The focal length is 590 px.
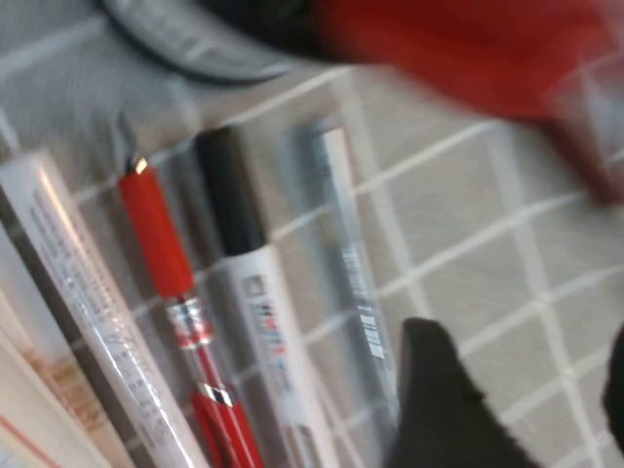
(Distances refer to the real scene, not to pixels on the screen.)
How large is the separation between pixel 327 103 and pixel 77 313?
0.349 feet

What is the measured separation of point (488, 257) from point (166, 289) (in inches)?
5.05

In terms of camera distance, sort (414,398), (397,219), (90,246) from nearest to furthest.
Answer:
(414,398) < (90,246) < (397,219)

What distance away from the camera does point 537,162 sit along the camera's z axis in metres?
0.24

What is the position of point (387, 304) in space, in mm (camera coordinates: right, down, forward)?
(32, 24, 229)

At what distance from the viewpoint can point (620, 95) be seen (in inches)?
9.62

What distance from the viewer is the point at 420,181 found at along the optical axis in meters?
0.22

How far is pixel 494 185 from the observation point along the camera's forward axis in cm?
23.3

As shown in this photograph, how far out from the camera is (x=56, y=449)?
0.19m

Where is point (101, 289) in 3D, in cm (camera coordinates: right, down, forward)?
(-6.3, 1.5, 18.5)

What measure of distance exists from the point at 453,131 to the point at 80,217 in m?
0.14

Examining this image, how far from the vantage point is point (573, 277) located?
0.25 metres

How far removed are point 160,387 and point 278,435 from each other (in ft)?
0.17

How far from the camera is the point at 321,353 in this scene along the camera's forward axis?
224 mm

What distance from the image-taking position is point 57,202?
0.574 ft

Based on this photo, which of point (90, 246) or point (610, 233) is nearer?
point (90, 246)

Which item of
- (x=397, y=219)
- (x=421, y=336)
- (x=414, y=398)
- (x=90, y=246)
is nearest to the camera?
(x=414, y=398)

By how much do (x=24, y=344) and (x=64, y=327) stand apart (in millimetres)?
12

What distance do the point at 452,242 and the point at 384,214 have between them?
0.106 feet

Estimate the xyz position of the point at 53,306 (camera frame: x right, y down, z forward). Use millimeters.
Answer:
(-79, 20, 186)

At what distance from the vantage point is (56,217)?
0.18 metres

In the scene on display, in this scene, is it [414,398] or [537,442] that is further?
[537,442]
